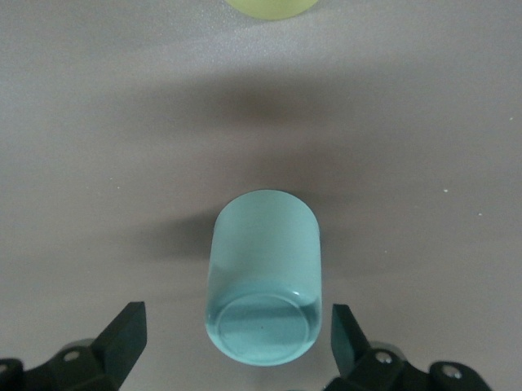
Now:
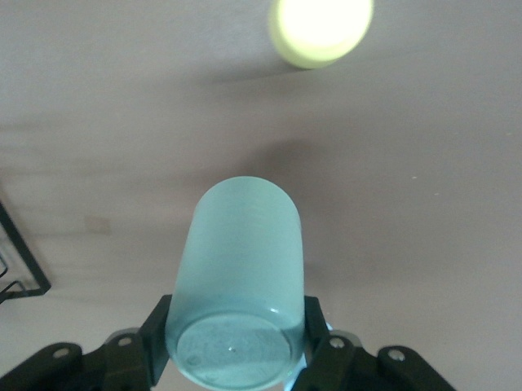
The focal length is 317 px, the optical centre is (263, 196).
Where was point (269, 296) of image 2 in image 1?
moved
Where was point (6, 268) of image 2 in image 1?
out of view
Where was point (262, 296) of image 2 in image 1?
moved
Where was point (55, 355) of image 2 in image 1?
on the gripper
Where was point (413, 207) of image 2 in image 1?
[442, 239]
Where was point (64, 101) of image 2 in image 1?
out of view
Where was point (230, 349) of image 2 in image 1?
moved
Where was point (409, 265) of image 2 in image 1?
[437, 321]
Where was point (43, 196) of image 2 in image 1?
out of view
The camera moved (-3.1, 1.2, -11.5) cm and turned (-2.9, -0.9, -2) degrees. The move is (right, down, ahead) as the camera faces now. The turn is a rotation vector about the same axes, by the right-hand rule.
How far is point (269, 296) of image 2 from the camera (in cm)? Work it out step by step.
Match in image 1: it moved, so can't triangulate
Depth by eye ≈ 12.2 cm
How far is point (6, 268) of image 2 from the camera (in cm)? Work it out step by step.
Match in image 1: out of view, so can't triangulate
Depth by eye ≈ 39.5 cm
